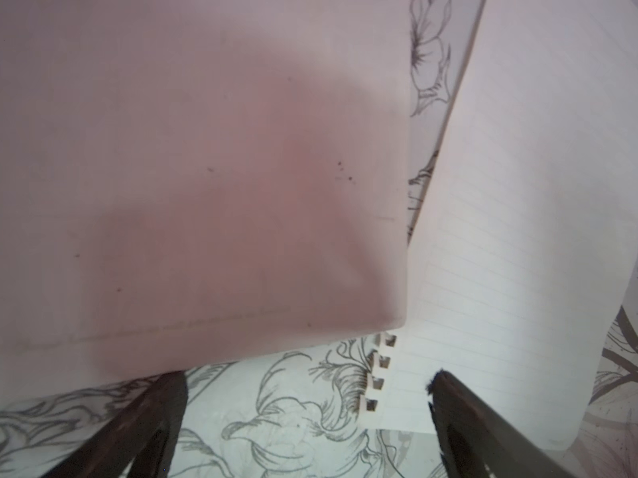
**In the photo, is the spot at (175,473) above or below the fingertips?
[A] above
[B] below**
B

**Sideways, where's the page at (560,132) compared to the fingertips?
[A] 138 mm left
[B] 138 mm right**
B

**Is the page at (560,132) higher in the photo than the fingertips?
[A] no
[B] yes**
B

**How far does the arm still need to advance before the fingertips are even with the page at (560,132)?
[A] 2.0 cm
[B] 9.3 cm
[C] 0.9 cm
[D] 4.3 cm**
B

